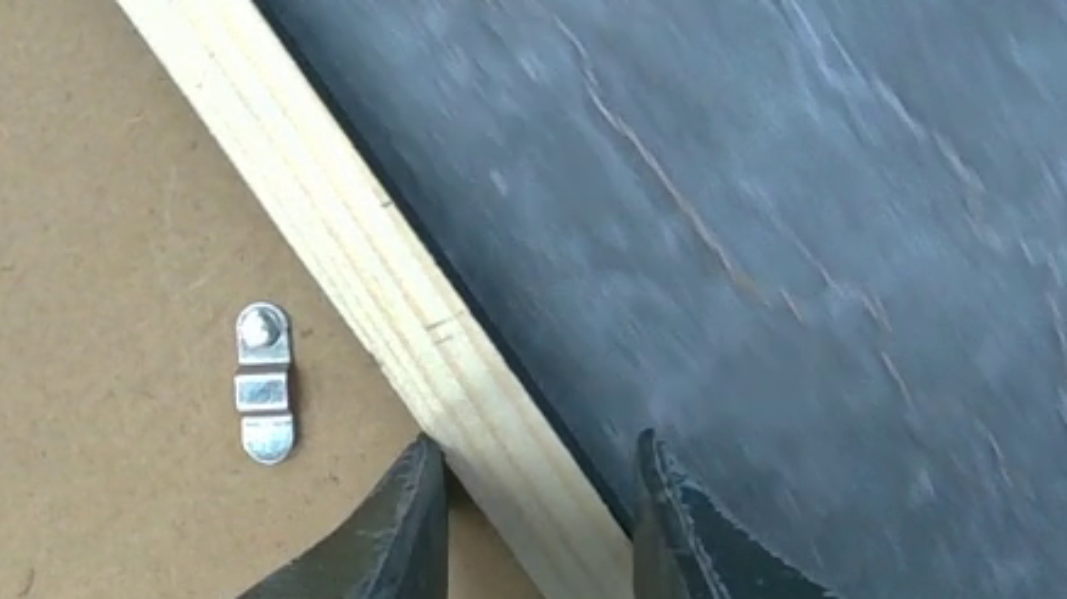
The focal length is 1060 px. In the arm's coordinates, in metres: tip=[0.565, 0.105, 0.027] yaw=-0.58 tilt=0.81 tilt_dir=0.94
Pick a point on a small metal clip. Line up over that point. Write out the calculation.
Small metal clip: pixel (261, 322)
Spot straight below the gripper: (543, 463)
Gap right in the picture ~ -0.041 m
Gap up in the picture ~ 0.019 m
Picture right, in the arm's axes = (cos(yaw), sin(yaw)) = (cos(-0.58), sin(-0.58)) = (0.836, -0.548)
Picture up, in the arm's axes = (-sin(yaw), cos(yaw)) = (0.548, 0.836)
Move = gap right * picture right + gap up * picture up = -0.041 * (0.836, -0.548) + 0.019 * (0.548, 0.836) = (-0.024, 0.038) m
Goal = tip + move = (0.565, 0.105) + (-0.024, 0.038) = (0.541, 0.143) m
Distance to move = sqrt((-0.024)**2 + 0.038**2) = 0.045 m
Already lined up (within 0.02 m)? 0.045 >= 0.02, so no
